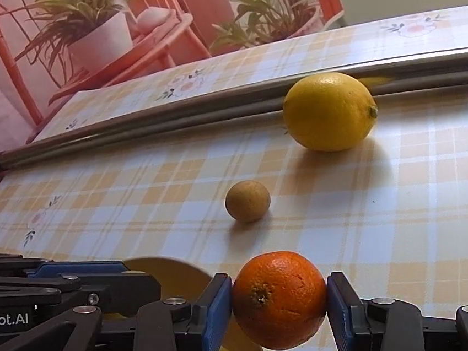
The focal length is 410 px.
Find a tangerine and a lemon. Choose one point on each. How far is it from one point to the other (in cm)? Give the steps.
Tangerine: pixel (278, 292), depth ~ 12.9 cm
Lemon: pixel (330, 111), depth ~ 25.3 cm
Gap across the image ~ 8.7 cm
Depth gap = 25.3 - 12.9 = 12.4 cm
Distance = sqrt(gap across the image**2 + depth gap**2) = sqrt(8.7**2 + 12.4**2) = 15.1 cm
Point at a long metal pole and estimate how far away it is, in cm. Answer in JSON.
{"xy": [464, 61], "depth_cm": 26.7}
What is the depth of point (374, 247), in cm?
22.0
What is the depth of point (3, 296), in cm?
11.7
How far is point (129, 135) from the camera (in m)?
0.410
